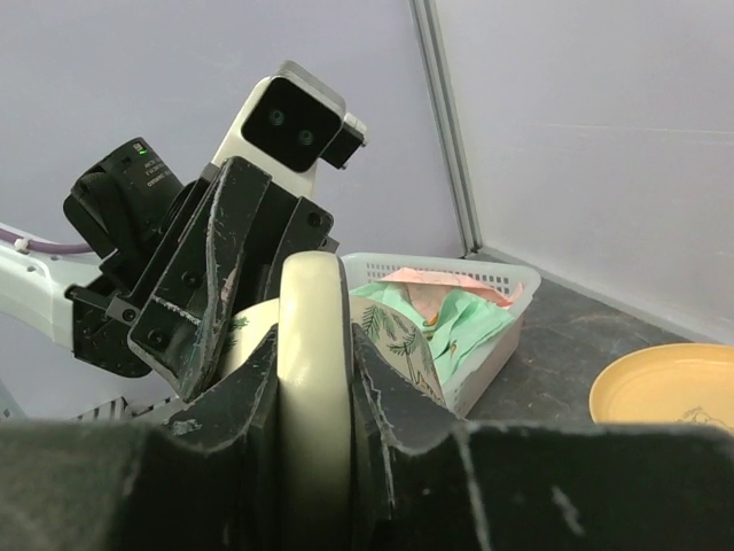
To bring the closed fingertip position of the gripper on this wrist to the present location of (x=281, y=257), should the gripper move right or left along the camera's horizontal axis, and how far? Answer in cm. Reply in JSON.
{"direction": "left", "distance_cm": 2.4}

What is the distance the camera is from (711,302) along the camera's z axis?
0.609 m

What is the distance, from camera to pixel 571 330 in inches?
27.00

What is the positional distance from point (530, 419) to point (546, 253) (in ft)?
1.170

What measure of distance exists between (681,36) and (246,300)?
537 millimetres

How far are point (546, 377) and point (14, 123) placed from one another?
78.2cm

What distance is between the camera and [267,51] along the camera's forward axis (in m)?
0.757

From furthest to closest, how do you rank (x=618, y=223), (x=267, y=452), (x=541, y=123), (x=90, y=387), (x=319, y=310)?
(x=90, y=387) → (x=541, y=123) → (x=618, y=223) → (x=319, y=310) → (x=267, y=452)

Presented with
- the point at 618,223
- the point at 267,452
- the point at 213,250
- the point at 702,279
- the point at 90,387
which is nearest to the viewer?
the point at 267,452

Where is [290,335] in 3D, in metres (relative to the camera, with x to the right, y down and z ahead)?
(-0.017, 0.013, 0.107)

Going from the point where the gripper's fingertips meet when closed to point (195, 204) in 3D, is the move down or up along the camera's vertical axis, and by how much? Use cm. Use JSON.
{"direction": "up", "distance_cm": 5.2}

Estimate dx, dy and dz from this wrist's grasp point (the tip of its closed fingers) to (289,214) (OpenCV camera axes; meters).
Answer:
(-0.023, -0.047, 0.092)

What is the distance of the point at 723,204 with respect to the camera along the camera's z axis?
0.551m

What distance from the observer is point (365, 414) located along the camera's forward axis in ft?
0.271

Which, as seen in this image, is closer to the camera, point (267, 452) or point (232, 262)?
point (267, 452)

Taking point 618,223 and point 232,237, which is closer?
point 232,237

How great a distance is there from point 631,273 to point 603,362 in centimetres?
15.2

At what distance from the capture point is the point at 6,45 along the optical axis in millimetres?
615

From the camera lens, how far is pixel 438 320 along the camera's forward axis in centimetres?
67.7

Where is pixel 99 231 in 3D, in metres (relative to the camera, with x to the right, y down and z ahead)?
(-0.168, -0.028, 0.296)

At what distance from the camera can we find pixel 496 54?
2.473 feet

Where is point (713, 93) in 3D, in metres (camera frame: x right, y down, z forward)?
(0.337, -0.177, 0.513)

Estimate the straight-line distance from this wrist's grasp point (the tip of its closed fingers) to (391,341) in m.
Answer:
0.030

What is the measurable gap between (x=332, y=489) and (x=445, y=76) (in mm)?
882

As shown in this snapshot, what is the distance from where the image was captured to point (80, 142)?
2.254 feet

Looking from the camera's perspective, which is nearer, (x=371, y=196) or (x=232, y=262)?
(x=232, y=262)

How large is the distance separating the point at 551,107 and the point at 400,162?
0.284 metres
